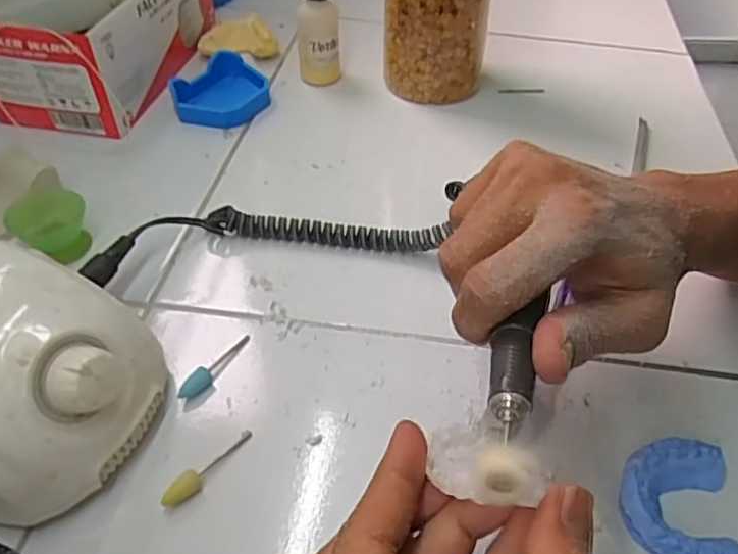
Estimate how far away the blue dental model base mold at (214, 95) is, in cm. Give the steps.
Edge pixels: (169, 89), (270, 89)
Real size ≈ 8.3 cm
Size in the image = 270 − 169 = 101 px
Focal length ≈ 630 px
Depth = focal length × real size ÷ size in the image = 630 × 8.3 ÷ 101 = 51.8 cm
